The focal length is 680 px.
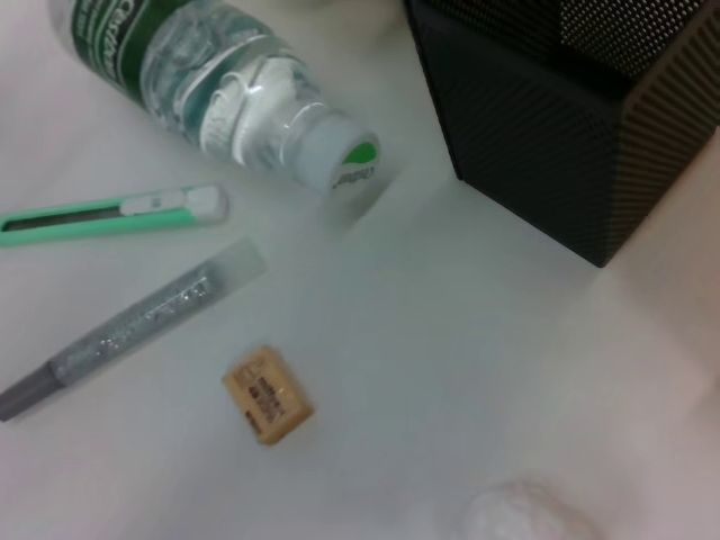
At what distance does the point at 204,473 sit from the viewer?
0.267 m

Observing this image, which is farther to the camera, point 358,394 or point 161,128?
point 161,128

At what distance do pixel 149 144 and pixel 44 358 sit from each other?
11.2 cm

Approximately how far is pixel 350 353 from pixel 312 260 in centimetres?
4.6

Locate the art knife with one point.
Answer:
(111, 210)

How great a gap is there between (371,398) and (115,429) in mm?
110

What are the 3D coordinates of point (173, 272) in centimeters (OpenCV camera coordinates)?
(-8.6, 0.1, 30.5)

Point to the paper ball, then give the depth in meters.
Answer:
(519,516), 0.219 meters

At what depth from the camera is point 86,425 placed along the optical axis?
288 mm

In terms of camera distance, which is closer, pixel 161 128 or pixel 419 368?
pixel 419 368

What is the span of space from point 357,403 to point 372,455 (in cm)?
2.0

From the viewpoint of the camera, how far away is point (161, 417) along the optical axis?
28.0 centimetres

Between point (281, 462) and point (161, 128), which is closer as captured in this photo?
point (281, 462)

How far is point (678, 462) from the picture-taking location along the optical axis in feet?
0.739

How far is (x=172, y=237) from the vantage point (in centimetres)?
31.2

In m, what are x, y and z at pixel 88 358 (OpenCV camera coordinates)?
(-0.118, 0.037, 0.290)

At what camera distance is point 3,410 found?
29.1 cm

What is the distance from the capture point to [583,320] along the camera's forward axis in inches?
9.85

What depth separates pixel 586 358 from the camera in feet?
0.804
